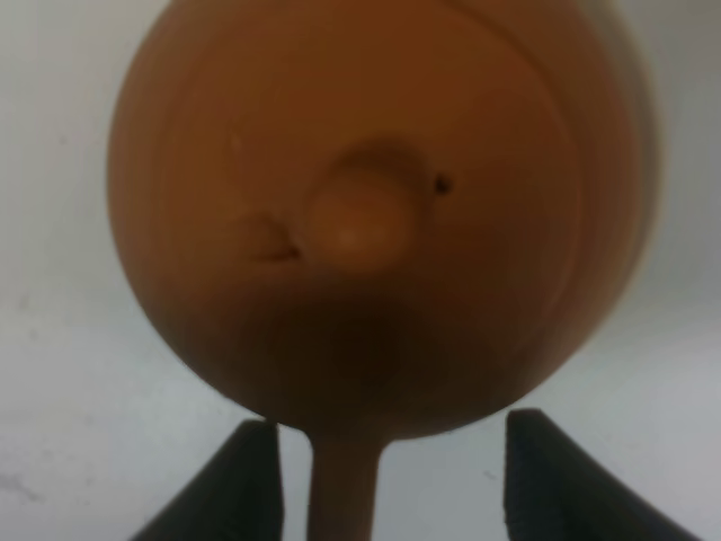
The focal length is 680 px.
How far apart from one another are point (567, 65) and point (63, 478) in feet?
0.54

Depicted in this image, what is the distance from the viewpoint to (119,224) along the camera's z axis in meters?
0.17

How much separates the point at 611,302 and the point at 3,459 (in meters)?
0.16

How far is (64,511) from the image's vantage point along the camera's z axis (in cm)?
19.1

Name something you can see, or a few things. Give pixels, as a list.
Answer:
- teapot (372, 214)

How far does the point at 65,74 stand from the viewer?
16.1 centimetres

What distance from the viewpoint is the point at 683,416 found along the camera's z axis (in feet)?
0.56

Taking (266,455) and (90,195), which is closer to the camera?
(266,455)

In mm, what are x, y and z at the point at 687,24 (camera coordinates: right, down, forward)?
(70, -54, 150)

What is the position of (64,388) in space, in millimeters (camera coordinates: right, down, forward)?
(-78, 30, 182)

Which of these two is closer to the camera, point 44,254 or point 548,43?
point 548,43

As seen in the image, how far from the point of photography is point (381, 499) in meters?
0.18

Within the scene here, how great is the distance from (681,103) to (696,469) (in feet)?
0.29

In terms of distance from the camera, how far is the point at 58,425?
185mm

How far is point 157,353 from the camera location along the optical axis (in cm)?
17.7

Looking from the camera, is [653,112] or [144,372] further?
[144,372]

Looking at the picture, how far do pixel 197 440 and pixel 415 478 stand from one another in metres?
0.06

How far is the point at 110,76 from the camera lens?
0.16m
